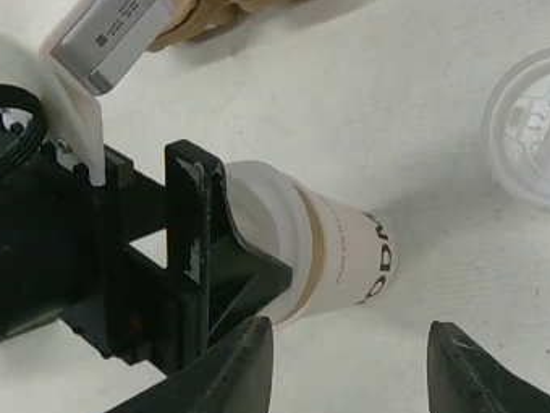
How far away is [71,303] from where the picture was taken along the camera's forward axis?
0.821 feet

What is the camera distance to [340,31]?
1.555 feet

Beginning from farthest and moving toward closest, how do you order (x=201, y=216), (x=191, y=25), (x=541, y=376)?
(x=191, y=25) → (x=541, y=376) → (x=201, y=216)

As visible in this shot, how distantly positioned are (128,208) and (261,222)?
9.1 centimetres

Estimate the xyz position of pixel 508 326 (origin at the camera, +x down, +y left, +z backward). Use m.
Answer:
(0.073, -0.144, -0.374)

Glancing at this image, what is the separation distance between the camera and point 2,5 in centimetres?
20.4

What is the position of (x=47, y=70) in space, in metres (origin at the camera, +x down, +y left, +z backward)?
(-0.039, 0.065, -0.199)

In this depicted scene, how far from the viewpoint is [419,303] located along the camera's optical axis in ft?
1.351

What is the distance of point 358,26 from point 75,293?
11.95 inches

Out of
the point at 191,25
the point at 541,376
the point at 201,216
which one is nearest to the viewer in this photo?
the point at 201,216

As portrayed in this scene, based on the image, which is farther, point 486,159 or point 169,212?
point 486,159

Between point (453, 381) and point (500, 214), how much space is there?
30.3 centimetres

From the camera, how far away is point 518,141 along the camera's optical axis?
37.0cm

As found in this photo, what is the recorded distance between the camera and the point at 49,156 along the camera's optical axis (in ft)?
0.779

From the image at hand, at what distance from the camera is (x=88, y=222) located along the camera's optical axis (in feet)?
0.762

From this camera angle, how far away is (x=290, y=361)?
0.471m

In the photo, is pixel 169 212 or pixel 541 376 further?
pixel 541 376

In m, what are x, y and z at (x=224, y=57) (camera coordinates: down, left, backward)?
(-0.121, 0.040, -0.542)

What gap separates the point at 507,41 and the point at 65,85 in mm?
293

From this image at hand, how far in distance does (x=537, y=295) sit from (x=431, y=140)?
0.407 ft

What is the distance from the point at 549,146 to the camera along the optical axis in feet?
1.180

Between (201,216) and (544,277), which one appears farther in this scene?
(544,277)

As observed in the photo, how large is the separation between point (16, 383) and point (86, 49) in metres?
0.564
